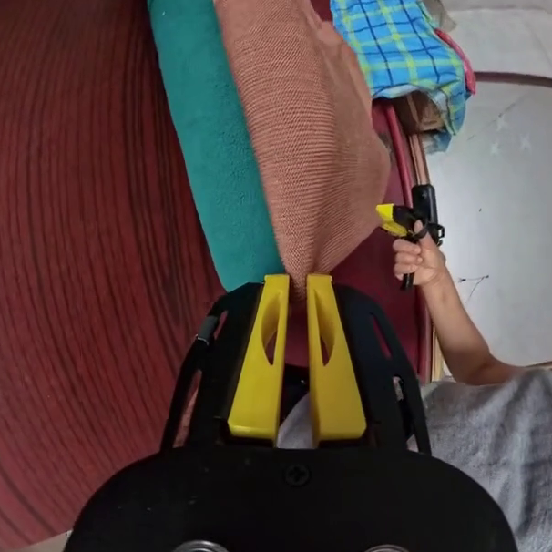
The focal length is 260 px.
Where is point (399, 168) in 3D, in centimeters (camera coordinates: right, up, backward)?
(46.0, 40.5, -85.1)

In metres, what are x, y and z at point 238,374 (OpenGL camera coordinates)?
(-0.012, -0.031, -0.076)

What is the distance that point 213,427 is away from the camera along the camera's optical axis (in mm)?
61

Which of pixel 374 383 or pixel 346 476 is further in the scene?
pixel 374 383

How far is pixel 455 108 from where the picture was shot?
72.9 centimetres

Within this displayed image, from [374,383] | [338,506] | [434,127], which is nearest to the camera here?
[338,506]

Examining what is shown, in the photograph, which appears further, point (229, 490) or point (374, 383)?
point (374, 383)

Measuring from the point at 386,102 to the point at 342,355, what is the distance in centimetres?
103.4

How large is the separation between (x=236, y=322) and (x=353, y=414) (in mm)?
53

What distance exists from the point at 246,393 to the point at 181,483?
32 mm

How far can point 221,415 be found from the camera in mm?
64

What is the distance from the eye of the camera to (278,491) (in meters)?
0.043

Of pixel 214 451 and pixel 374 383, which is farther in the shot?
pixel 374 383

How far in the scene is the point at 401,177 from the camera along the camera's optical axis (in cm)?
85.1

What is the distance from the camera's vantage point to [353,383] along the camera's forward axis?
73mm

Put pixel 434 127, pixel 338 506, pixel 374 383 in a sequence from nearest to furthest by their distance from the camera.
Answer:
pixel 338 506 < pixel 374 383 < pixel 434 127

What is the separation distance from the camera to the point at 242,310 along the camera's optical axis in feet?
0.330

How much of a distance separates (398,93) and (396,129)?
0.524 feet

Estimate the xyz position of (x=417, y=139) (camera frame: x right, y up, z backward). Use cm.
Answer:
(67.6, 66.2, -102.4)

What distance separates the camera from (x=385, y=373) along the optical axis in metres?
0.075

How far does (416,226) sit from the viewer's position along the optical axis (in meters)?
0.435

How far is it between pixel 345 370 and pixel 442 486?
4.5 cm

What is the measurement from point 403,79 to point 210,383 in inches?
41.62
